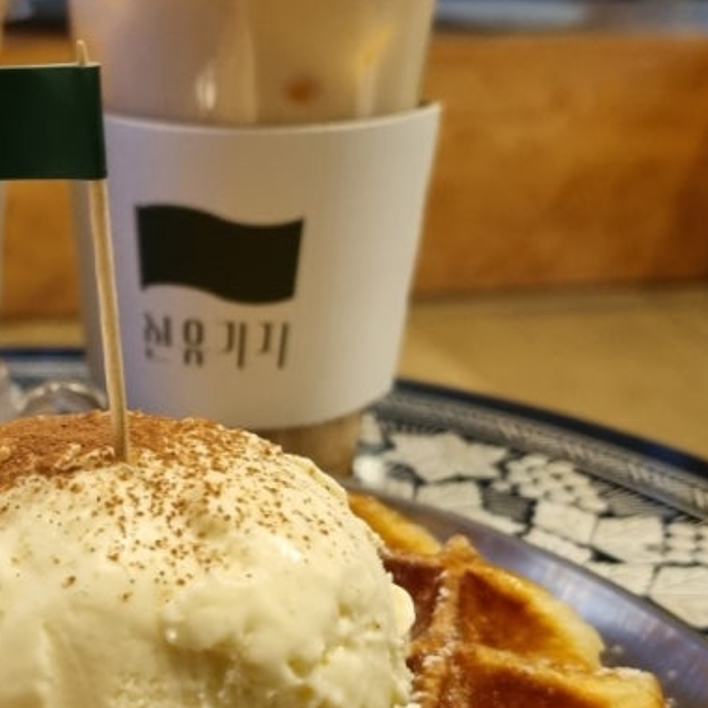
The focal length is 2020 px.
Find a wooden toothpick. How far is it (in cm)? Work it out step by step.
Pixel: (107, 306)
Edges: (81, 41), (122, 459)
Span in pixels = √((122 - 81)² + (459 - 41)²) = 420 px
Actual span ≈ 5.8 cm
Depth = focal length · actual span / span in pixels = 2020 · 5.8 / 420 = 27.9 cm
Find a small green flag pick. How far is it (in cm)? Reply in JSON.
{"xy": [25, 148], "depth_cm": 26.8}
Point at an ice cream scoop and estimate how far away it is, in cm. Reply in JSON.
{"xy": [135, 660], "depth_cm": 26.3}
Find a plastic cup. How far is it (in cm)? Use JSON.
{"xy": [259, 103], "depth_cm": 39.3}
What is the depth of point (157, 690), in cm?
26.3
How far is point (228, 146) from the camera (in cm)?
39.3
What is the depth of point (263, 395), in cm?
42.4
